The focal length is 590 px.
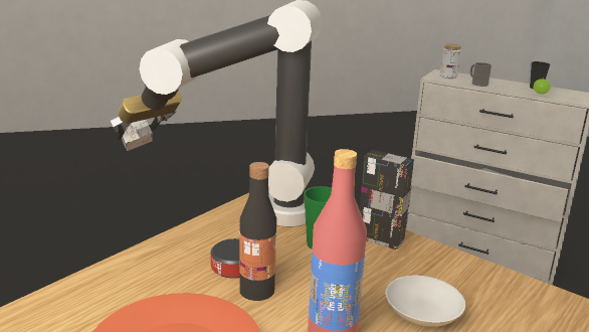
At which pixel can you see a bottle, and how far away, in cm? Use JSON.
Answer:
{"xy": [337, 263], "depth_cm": 82.4}

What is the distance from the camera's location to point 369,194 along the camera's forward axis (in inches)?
45.23

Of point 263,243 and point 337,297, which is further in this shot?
point 263,243

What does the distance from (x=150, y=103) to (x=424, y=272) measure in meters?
0.614

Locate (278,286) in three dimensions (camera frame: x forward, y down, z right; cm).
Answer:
(103.2, 20.8, -2.7)

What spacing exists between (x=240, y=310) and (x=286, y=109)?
1.330 ft

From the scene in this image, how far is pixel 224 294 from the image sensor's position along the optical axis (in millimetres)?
1004

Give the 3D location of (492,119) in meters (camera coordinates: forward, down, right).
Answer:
(2.545, -0.201, 0.846)

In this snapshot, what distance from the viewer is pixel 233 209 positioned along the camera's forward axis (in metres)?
1.288

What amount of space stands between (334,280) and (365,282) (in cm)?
23.5

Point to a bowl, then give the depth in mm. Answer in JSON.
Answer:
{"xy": [425, 300], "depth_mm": 1006}

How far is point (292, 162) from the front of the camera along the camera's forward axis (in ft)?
3.905

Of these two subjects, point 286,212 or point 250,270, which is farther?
point 286,212

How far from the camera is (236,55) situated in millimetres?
1085

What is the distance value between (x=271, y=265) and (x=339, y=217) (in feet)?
0.704

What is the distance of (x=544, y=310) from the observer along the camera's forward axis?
1001mm

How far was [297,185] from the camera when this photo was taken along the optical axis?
1190 mm

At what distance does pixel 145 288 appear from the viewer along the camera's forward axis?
101.1cm

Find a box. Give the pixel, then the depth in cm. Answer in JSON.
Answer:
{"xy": [385, 197], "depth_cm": 113.3}
